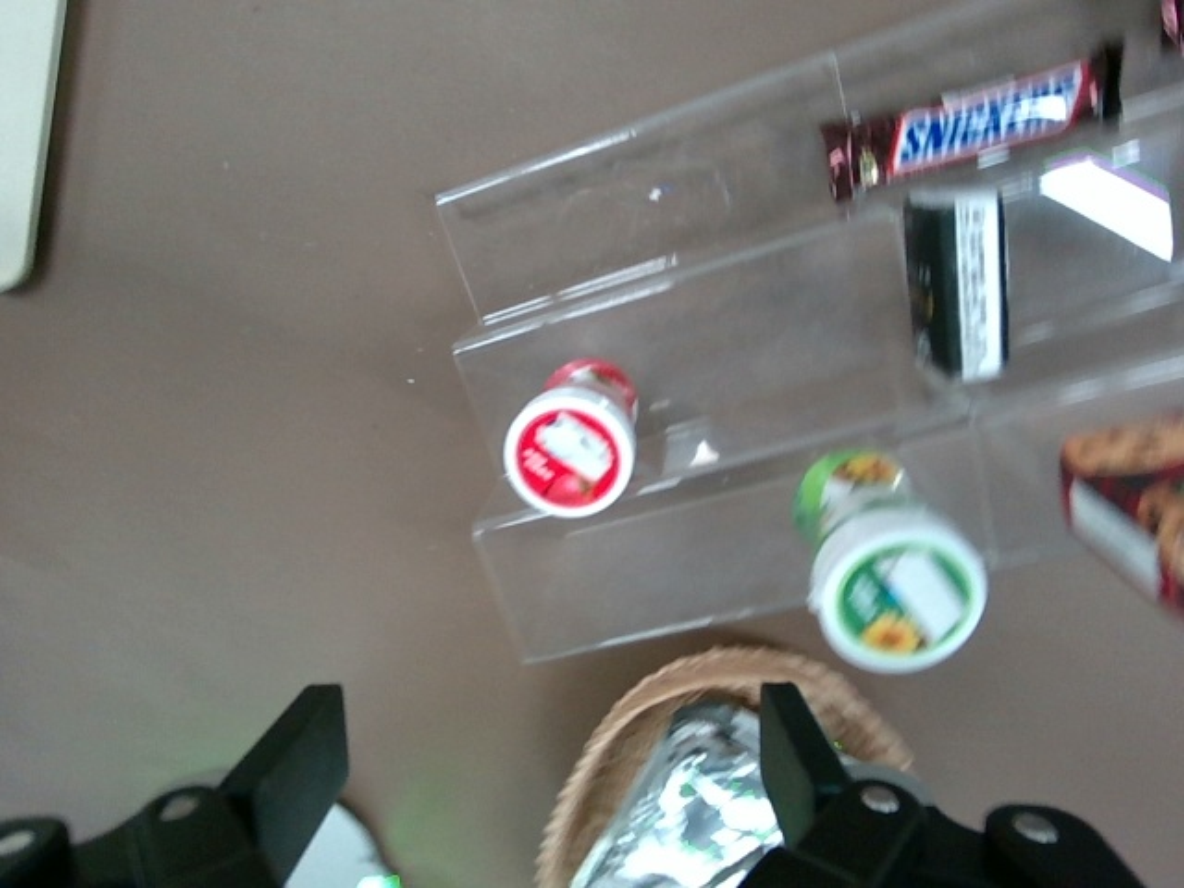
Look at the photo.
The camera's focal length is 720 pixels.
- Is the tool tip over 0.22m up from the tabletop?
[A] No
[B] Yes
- [B]
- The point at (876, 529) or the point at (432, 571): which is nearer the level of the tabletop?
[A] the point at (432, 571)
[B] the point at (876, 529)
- [A]
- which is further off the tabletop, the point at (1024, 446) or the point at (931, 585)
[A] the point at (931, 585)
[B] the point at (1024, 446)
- [A]
